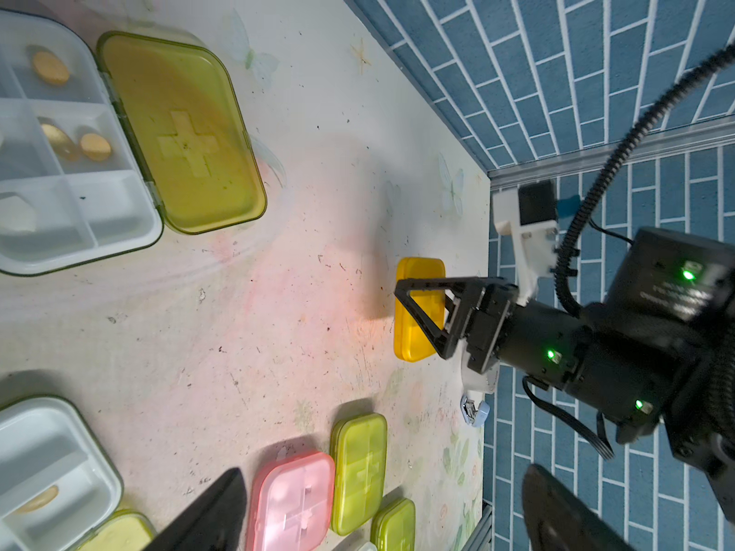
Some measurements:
A grasp on the yellow-green lid at (177, 102) requires a jaw opening of about 7.2 centimeters.
